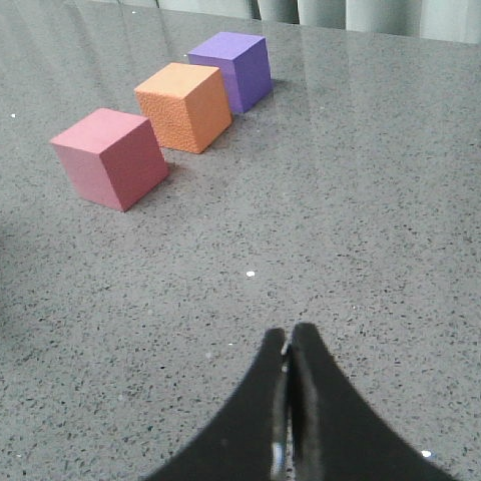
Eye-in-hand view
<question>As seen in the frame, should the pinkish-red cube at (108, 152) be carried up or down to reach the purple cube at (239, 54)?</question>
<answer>up</answer>
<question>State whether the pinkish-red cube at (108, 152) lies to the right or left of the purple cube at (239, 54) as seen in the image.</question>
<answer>left</answer>
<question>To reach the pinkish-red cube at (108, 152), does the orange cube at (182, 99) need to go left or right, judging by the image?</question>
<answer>left</answer>
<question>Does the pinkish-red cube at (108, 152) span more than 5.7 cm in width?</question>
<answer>yes</answer>
